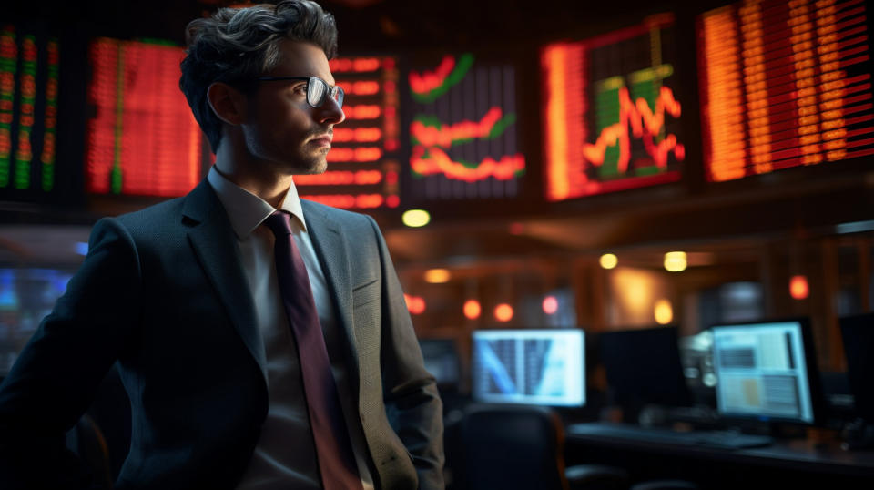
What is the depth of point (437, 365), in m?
4.387
